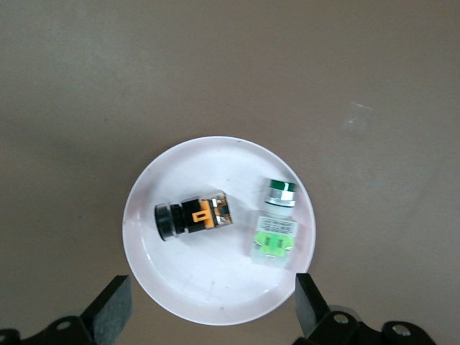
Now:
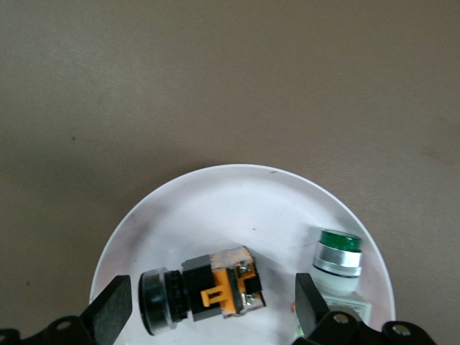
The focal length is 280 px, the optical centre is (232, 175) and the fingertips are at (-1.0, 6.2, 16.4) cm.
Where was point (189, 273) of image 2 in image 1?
[185, 203]
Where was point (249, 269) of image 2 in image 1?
[222, 201]
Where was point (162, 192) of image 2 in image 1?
[168, 154]
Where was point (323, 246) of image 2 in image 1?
[271, 189]
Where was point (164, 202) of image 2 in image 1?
[168, 161]
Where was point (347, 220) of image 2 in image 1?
[288, 173]
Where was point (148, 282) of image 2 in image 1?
[160, 210]
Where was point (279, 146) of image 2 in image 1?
[245, 124]
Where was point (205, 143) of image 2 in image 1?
[195, 122]
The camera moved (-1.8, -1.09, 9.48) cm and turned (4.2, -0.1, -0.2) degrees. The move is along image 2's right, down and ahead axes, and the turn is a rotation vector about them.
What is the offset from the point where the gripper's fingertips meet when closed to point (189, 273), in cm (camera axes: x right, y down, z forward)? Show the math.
Same point in image 1: (185, 203)
Lens distortion: small
Without the rotation = (185, 203) rotated by (-4.2, 0.1, 0.2) degrees = (185, 224)
Parallax in y = 224 − 273 = -49 px
Pixels from centre = 224 − 175 = 49 px
Depth = (focal length × move down − pixels from centre × move ahead) / parallax = (280 × (-1.09) − 49 × 9.48) / (-49) = (-305.2 − 464.52) / (-49) = -769.72 / (-49) = 15.7 cm
Right of the camera = (x − centre x) × depth / focal length = (189 − 232) × 15.7 / 280 = -2.4 cm
Down from the camera = (y − centre y) × depth / focal length = (273 − 175) × 15.7 / 280 = 5.5 cm
Offset = (right, down, depth) − fingertips = (-2.4, 5.5, 15.7) − (-1.0, 6.2, 16.4) = (-1.4, -0.7, -0.7) cm
Between the fingers? yes
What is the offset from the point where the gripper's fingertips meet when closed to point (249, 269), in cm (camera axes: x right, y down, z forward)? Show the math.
Same point in image 1: (222, 201)
Lens distortion: small
Without the rotation = (222, 201) rotated by (-4.2, 0.1, 0.2) degrees = (222, 222)
Parallax in y = 222 − 269 = -47 px
Pixels from centre = 222 − 175 = 47 px
Depth = (focal length × move down − pixels from centre × move ahead) / parallax = (280 × (-1.09) − 47 × 9.48) / (-47) = (-305.2 − 445.56) / (-47) = -750.76 / (-47) = 16.0 cm
Right of the camera = (x − centre x) × depth / focal length = (249 − 232) × 16.0 / 280 = 1.0 cm
Down from the camera = (y − centre y) × depth / focal length = (269 − 175) × 16.0 / 280 = 5.4 cm
Offset = (right, down, depth) − fingertips = (1.0, 5.4, 16.0) − (-1.0, 6.2, 16.4) = (2.0, -0.8, -0.4) cm
Between the fingers? maybe
